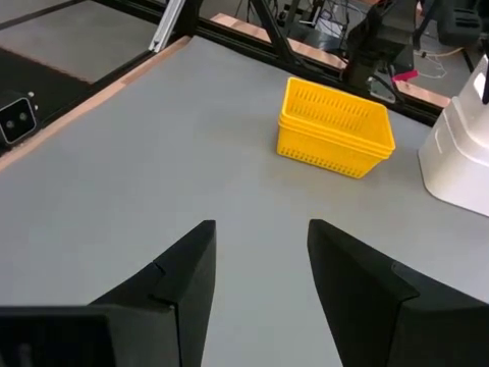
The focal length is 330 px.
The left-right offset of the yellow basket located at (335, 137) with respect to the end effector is eleven centimetres right.
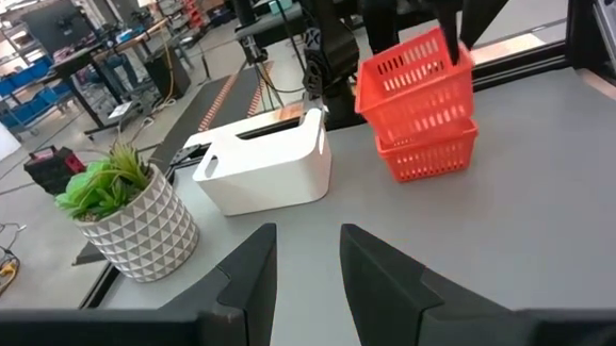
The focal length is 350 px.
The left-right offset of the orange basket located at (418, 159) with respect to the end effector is eighteen centimetres right.
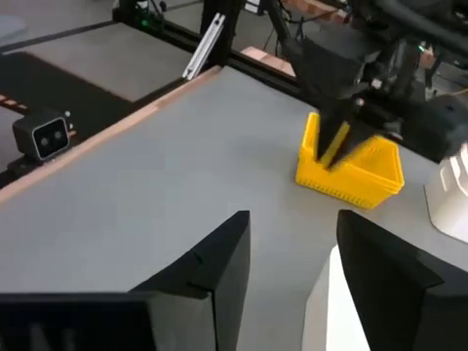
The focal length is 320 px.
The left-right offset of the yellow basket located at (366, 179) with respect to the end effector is twelve centimetres right.
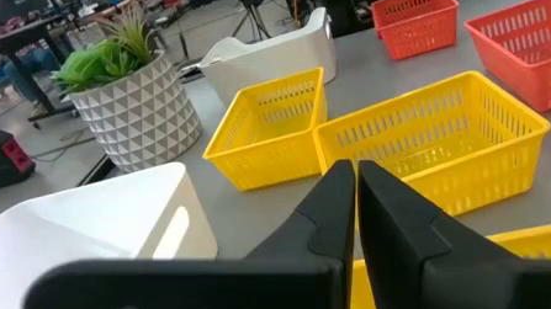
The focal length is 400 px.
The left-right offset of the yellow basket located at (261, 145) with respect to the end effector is seven centimetres left.
